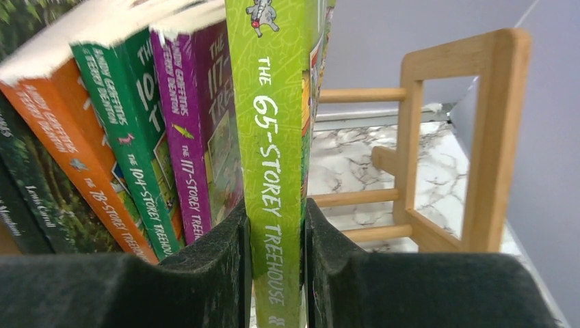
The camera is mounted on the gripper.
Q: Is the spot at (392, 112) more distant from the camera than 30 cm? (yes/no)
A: Yes
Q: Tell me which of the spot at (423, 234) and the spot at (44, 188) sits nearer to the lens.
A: The spot at (44, 188)
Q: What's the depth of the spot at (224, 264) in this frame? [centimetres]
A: 7.3 cm
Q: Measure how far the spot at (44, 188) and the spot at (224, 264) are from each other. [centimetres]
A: 14.1 cm
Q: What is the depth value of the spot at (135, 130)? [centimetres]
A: 15.9 cm
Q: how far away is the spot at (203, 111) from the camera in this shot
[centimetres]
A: 16.7 cm
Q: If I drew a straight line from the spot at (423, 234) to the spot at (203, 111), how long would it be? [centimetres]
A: 25.7 cm
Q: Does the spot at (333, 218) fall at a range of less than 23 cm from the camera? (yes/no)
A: No
